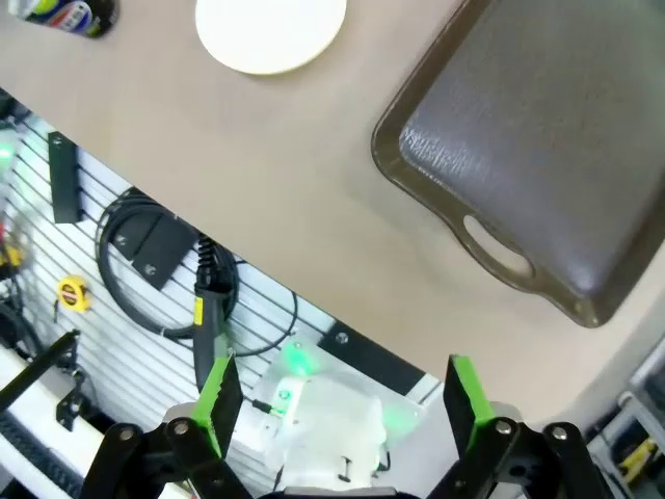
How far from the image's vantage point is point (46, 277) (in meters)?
0.531

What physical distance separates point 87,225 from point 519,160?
0.580m

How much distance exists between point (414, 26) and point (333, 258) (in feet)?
0.695

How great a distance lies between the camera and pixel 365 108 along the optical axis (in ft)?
0.951

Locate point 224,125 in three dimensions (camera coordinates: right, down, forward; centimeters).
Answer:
(-9.7, -11.4, 30.2)

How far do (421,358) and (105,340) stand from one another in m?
0.527

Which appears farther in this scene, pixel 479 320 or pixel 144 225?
pixel 144 225

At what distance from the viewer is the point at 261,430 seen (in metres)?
0.520

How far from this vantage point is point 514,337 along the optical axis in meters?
0.340

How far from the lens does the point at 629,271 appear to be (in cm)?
29.4

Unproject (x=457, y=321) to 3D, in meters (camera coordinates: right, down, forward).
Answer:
(0.113, 0.060, 0.339)

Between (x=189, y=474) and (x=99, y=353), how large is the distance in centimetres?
64.3

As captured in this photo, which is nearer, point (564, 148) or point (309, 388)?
point (564, 148)

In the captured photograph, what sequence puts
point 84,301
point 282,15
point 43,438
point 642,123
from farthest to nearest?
1. point 43,438
2. point 84,301
3. point 642,123
4. point 282,15

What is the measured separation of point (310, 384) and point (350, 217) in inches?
11.40

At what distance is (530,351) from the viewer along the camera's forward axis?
0.344 metres

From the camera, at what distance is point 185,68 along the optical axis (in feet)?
0.944

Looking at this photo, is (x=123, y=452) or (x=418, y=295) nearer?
(x=123, y=452)

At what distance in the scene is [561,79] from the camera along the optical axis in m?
0.262

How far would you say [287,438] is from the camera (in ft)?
1.444

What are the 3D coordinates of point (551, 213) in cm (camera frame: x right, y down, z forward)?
(19.1, -4.0, 30.0)

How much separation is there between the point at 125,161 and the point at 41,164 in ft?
1.062

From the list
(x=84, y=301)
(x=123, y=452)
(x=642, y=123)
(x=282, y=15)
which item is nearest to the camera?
(x=123, y=452)
